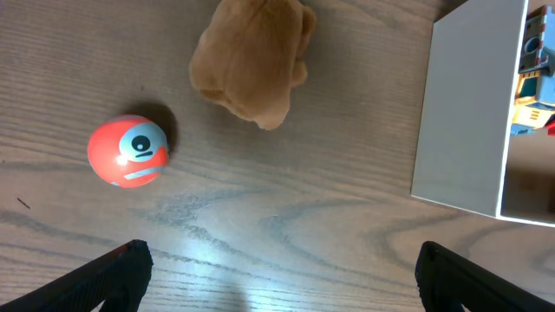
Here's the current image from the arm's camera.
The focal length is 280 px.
Going 280 mm along the direction the fingers point: short of the brown plush toy at x=247, y=68 still?
[1] No
[2] Yes
Answer: 1
How far ahead, along the approach direction, is the round red-and-blue toy at x=127, y=142 from the gripper fingers?
[1] 213 mm
[2] 119 mm
Answer: 2
How far left/right must the TCP travel to sit in line with the brown plush toy at x=247, y=68?
[1] left by 23 mm
[2] right by 23 mm
Answer: 1
Left or right: which way must the jaws travel to line up with the round red-and-blue toy at x=127, y=142?
[1] right
[2] left
Answer: 2
